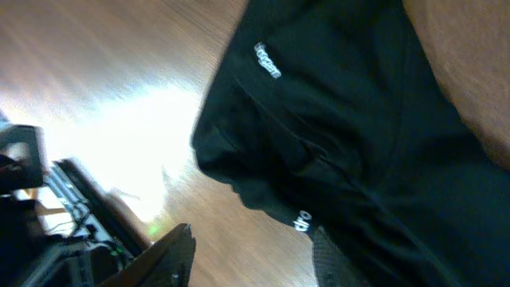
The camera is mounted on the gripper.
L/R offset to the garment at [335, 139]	right by 8 cm
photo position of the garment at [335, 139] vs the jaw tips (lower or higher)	higher
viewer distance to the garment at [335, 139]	24 cm
